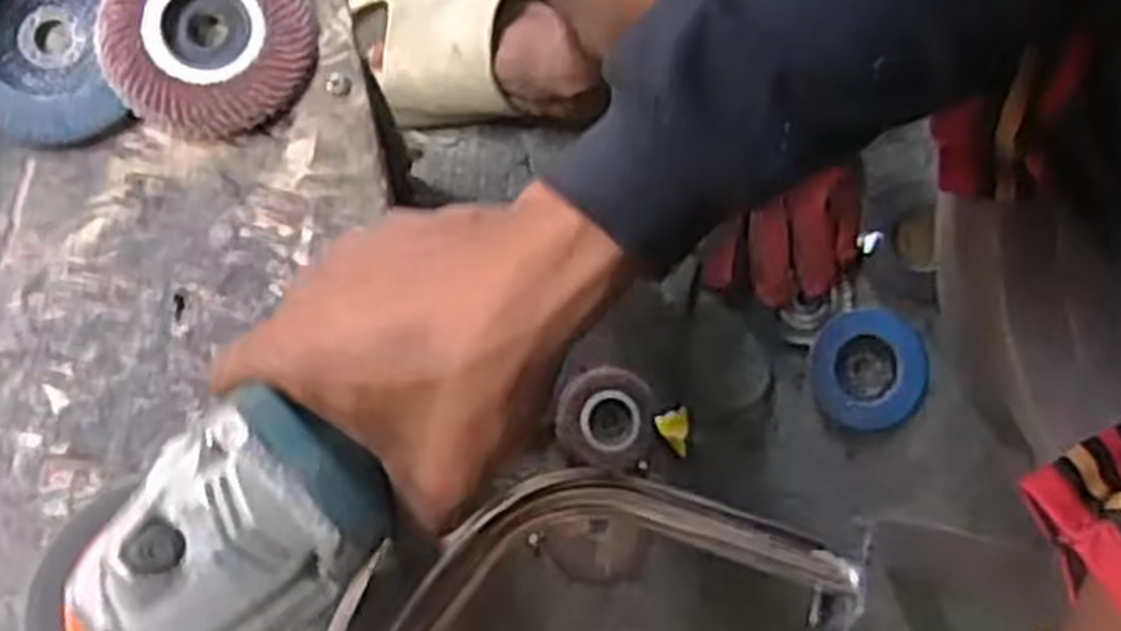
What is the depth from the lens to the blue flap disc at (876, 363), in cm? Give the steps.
Edge pixels: (869, 305), (869, 437)
True span parallel to the image plane ≈ 10.9 cm
Span in pixels = 437 - 305 = 132 px
Focal length ≈ 1070 px
Distance from the camera = focal length * true span / span in pixels = 1070 * 10.9 / 132 = 88.4 cm
